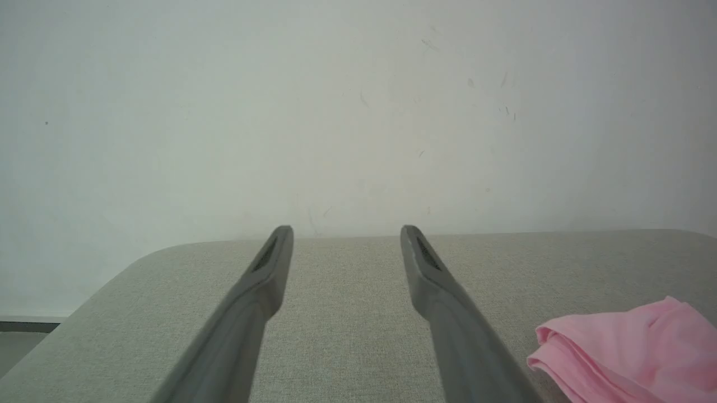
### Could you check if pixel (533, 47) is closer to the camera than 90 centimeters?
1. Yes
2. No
1.

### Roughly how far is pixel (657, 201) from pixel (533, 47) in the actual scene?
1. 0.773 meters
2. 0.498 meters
2.

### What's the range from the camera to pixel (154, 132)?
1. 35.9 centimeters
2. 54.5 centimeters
2.

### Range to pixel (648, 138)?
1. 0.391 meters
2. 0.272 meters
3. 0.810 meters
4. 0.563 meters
4.

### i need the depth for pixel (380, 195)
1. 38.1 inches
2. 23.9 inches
2.

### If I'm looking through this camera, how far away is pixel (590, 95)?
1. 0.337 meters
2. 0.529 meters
2.

